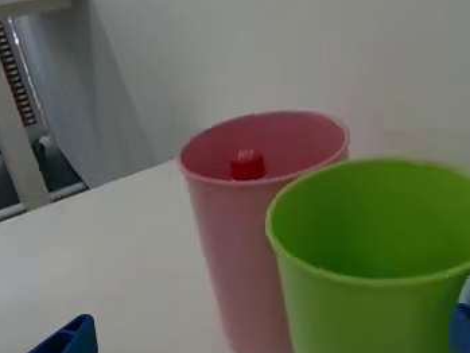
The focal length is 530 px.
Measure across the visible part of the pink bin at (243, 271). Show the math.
Real size ≈ 22.7 cm
Edge pixels: (222, 321), (274, 112)
Apparent size = sqrt((274 - 222)^2 + (321 - 112)^2) = 215 px
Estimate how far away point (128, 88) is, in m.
1.47
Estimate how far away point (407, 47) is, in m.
0.55
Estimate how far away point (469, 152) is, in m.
0.53
